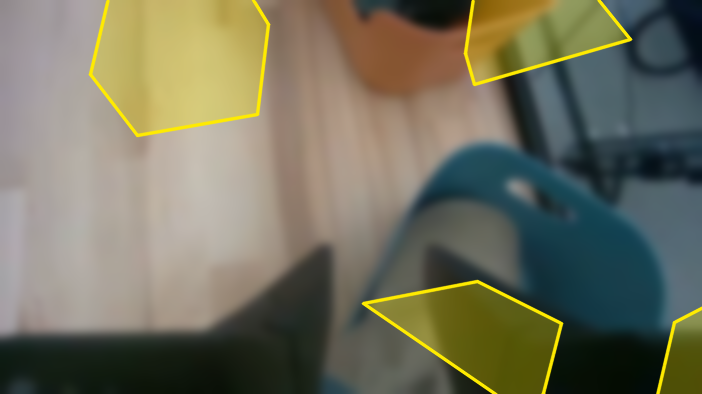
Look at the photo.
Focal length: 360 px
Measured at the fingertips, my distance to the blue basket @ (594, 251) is 0.261 meters.
